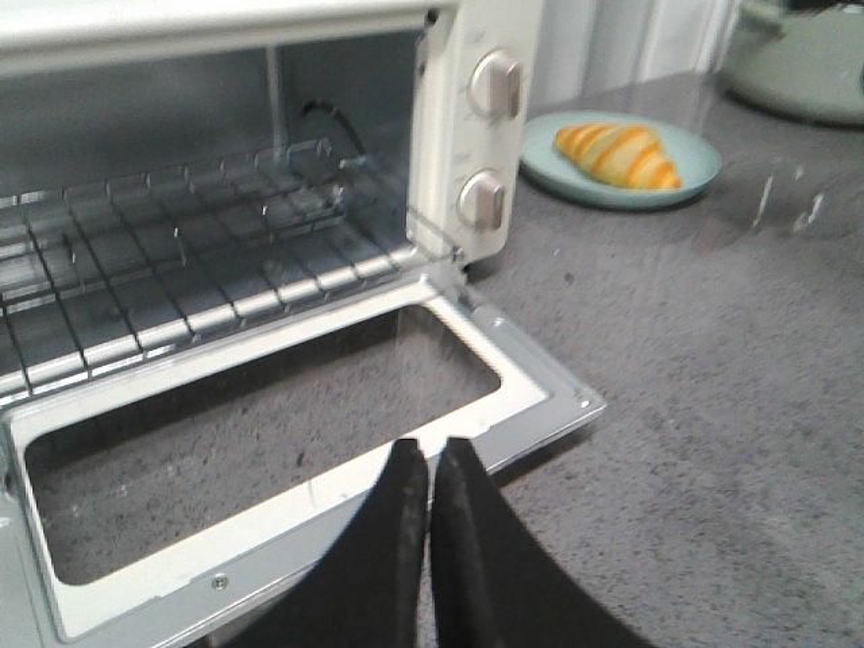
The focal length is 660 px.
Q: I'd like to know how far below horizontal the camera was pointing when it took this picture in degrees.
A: 38°
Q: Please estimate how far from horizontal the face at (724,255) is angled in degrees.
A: 0°
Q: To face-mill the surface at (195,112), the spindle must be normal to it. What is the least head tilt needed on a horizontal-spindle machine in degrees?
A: 4°
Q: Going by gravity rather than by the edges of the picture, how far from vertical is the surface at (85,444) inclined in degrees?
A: 7°
